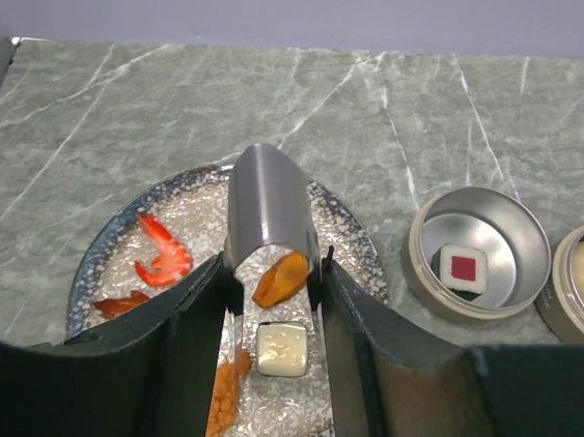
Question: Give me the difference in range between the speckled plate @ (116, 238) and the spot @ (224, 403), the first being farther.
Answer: around 2.6 in

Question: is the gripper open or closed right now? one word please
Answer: open

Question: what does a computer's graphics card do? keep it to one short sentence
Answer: it renders the images and video shown on the screen.

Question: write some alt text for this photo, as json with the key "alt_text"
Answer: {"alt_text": "a robot gripper above a speckled plate of orange and red food-like pieces, with a round container holding a small block to the right"}

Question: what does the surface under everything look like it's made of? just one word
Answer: marble

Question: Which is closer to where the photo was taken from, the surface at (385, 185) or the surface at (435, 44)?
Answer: the surface at (385, 185)

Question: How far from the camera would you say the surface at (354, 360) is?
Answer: around 2.9 in

